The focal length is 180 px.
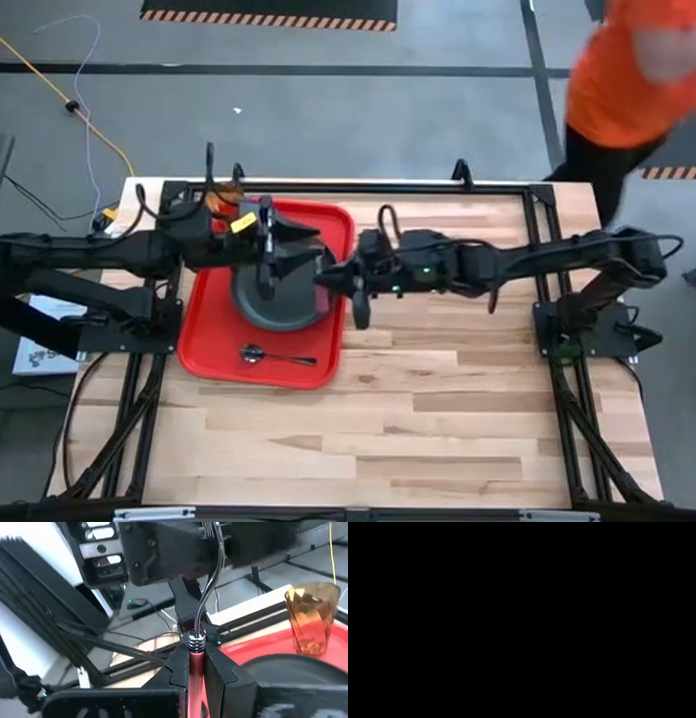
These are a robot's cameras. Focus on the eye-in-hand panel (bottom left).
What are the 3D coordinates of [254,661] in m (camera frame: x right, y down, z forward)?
(0.181, 0.095, 0.410)

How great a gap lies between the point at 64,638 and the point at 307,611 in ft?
1.92

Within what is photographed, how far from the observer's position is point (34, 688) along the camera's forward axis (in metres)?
0.59

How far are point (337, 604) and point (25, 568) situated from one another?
9.817ft

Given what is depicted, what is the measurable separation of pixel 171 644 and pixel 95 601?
3.06 m

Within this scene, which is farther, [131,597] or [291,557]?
[291,557]

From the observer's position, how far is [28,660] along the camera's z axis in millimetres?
2389

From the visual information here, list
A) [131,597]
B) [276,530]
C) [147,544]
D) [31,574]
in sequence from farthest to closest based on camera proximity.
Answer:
[31,574]
[131,597]
[147,544]
[276,530]

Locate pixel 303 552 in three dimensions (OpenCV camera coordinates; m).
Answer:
(2.108, -1.136, 2.897)

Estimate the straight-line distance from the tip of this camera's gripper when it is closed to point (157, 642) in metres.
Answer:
0.59

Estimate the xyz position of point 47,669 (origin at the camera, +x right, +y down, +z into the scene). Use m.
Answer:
(-1.916, 0.724, 2.584)

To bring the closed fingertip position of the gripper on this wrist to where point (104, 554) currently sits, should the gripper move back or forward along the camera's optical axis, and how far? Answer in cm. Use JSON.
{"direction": "forward", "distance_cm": 2.7}

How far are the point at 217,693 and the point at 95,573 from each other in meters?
0.13

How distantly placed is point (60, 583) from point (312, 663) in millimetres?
3207

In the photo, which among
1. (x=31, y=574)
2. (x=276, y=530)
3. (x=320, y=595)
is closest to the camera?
(x=276, y=530)

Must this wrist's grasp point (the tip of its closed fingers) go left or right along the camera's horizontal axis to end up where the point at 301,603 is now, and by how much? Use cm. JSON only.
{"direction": "right", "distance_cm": 23.8}

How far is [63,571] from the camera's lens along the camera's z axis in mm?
2919

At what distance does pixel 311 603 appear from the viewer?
33.9cm

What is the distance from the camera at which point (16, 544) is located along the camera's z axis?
231.8 cm

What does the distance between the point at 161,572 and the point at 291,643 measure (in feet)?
1.54

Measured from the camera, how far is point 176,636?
26.59 inches

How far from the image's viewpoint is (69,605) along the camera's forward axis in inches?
103.84

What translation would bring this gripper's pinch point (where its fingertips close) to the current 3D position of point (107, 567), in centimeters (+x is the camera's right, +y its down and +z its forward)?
(-6.8, -6.3, 3.8)

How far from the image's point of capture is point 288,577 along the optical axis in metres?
2.40

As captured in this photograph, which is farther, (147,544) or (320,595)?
(320,595)

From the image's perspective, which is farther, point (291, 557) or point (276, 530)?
point (291, 557)

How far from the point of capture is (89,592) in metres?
3.16
